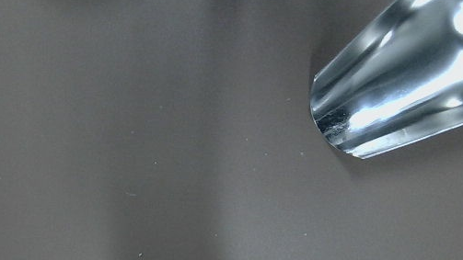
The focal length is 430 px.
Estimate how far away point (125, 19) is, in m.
0.333
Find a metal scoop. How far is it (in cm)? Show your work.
Pixel: (427, 69)
Opposite edges: (396, 0), (443, 131)
Span in the image = sqrt((443 - 396)^2 + (131 - 0)^2) = 139 px
Real span ≈ 9.3 cm
Distance = focal length * real span / span in the image = 430 * 9.3 / 139 = 28.8 cm
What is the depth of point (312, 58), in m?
0.321
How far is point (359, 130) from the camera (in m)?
0.309
